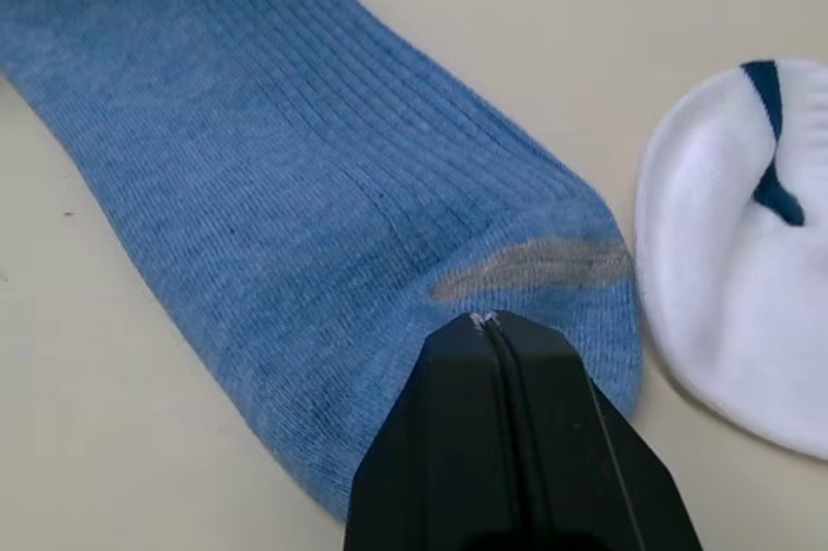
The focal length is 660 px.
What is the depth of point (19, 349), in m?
0.118
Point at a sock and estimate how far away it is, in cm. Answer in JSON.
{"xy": [310, 193], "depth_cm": 12.9}
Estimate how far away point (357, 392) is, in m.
0.107
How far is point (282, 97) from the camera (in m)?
0.148
